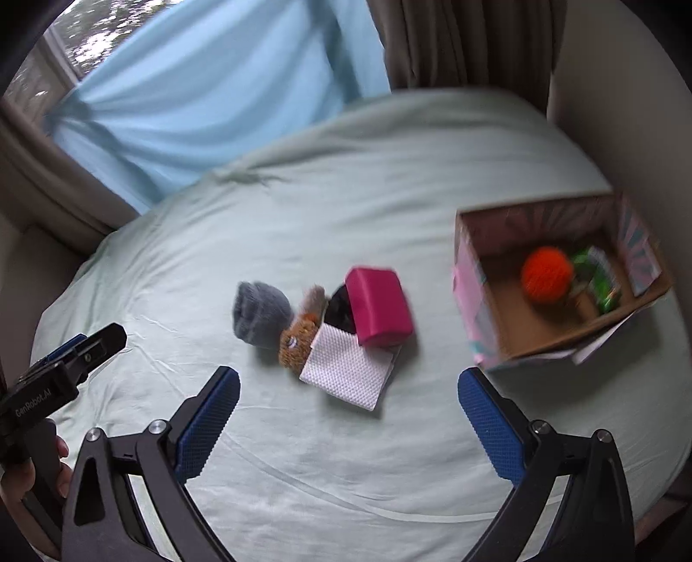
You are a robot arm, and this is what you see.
Q: Suppose the light blue cloth @ (212, 81) moved straight down the image without any sideways drift. Would it end up in the right half of the frame?
A: No.
Q: Does the light blue cloth @ (212, 81) come after or before the image centre in a left-to-right scan?
A: Before.
